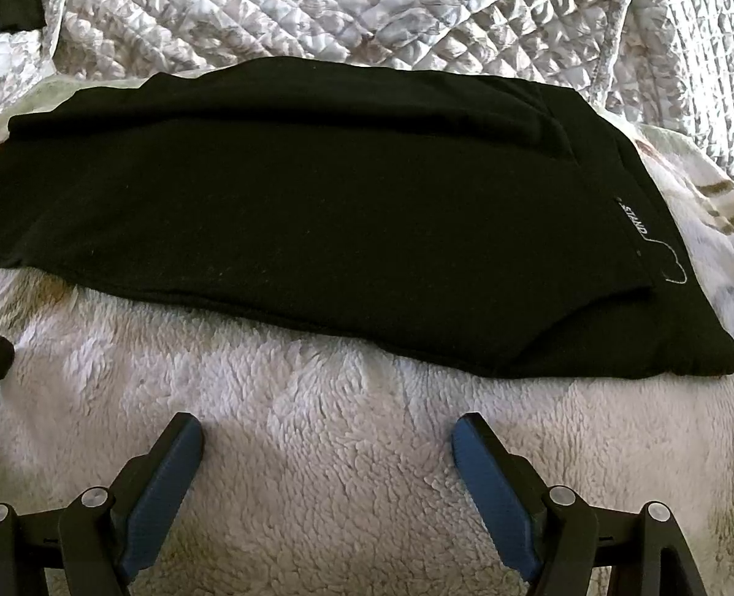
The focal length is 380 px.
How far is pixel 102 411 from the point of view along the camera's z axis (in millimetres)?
104

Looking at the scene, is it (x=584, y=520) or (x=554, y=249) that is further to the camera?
(x=554, y=249)

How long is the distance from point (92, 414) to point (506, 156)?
0.871 feet

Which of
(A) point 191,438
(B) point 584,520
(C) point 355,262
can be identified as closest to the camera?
(B) point 584,520

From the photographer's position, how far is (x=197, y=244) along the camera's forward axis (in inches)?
5.84

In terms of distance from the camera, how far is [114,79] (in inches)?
15.00

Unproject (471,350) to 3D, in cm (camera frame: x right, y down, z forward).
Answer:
(3.5, 1.7, 12.3)

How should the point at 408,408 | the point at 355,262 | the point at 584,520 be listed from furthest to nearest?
the point at 355,262, the point at 408,408, the point at 584,520

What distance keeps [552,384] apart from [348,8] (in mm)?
431

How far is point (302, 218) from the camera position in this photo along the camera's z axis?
16.3cm

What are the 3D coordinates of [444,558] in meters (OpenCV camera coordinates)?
(0.024, 0.072, 0.087)

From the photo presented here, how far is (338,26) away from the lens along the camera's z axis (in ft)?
1.163

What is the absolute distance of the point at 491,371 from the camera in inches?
4.82

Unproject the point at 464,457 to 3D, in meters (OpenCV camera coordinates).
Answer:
(0.029, 0.045, 0.099)

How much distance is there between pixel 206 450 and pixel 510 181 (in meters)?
0.203

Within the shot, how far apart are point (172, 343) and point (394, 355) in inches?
3.21

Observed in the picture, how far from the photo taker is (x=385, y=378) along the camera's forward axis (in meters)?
0.124

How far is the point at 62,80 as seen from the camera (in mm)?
332

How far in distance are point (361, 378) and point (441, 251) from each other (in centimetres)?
6.4

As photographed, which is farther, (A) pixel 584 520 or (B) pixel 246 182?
(B) pixel 246 182

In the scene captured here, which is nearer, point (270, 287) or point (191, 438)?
point (191, 438)

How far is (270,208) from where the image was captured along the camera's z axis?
0.167 m

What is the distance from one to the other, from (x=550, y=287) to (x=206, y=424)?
140 millimetres
